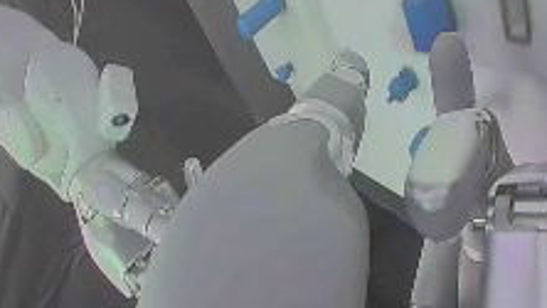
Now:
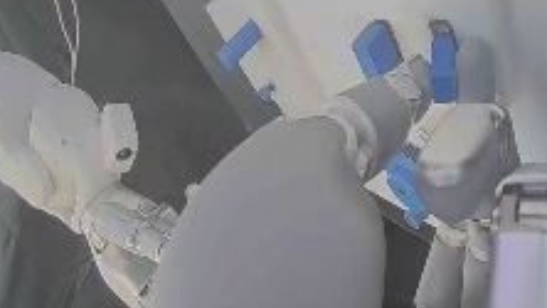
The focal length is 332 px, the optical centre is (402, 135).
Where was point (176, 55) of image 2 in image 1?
[185, 42]
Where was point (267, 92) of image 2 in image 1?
[284, 72]
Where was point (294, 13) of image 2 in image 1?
out of view
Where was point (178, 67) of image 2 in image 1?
[187, 55]
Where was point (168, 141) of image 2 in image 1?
[173, 129]
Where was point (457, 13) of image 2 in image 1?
out of view
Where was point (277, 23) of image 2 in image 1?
out of view
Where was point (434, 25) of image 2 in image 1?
out of view
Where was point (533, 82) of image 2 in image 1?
out of view
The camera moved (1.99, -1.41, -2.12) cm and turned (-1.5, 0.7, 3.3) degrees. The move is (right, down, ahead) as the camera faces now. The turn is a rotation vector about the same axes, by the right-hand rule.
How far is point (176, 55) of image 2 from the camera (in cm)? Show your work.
Match in image 1: (185, 42)
Lens distortion: too large to triangulate
Depth by eye ≈ 96.3 cm
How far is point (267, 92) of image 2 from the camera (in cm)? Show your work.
Match in image 1: (284, 72)
Lens distortion: too large to triangulate
Depth by eye ≈ 31.6 cm
